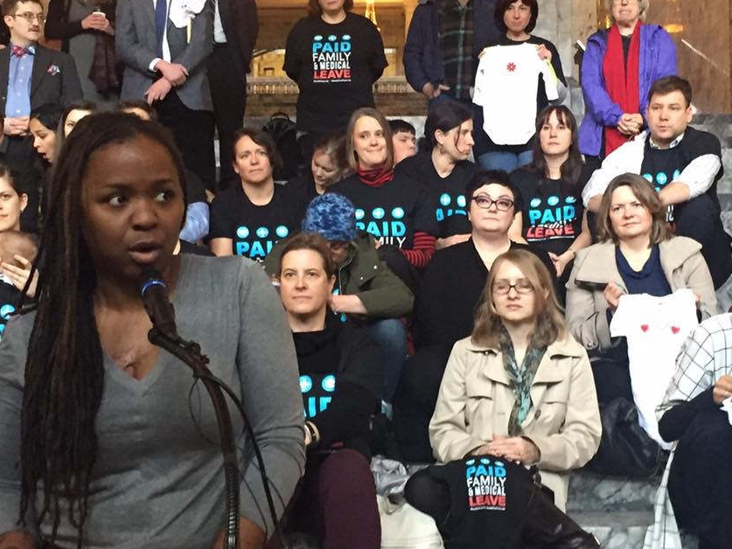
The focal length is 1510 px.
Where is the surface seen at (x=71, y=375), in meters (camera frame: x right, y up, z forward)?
(-0.44, -0.15, 2.24)

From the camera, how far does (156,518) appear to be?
2.24m

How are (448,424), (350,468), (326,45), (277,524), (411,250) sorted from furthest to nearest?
(326,45)
(411,250)
(448,424)
(350,468)
(277,524)

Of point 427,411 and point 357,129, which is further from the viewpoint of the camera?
point 357,129

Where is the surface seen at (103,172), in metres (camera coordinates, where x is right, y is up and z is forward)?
(-0.39, 0.15, 2.22)

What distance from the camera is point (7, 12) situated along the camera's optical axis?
311 inches

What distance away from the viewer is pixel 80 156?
2253 mm

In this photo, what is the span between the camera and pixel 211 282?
2.31 meters

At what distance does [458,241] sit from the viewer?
6479mm

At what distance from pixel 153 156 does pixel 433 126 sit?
495 centimetres

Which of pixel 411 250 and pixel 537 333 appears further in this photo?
pixel 411 250

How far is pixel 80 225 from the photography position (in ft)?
7.42

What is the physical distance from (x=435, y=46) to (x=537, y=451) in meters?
3.96

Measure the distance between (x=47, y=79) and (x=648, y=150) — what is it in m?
3.10

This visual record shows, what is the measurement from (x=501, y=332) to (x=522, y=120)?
2.48 meters

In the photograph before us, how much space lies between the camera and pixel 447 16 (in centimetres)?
837

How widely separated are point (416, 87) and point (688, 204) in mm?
2197

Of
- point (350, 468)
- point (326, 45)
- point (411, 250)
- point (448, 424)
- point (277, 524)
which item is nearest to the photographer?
point (277, 524)

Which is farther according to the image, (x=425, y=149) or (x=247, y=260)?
(x=425, y=149)

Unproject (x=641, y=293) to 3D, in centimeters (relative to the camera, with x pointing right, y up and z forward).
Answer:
(106, -7, 578)

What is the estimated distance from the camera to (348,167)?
6893 millimetres

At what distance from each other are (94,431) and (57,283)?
24 centimetres

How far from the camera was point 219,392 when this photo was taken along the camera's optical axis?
6.33 feet
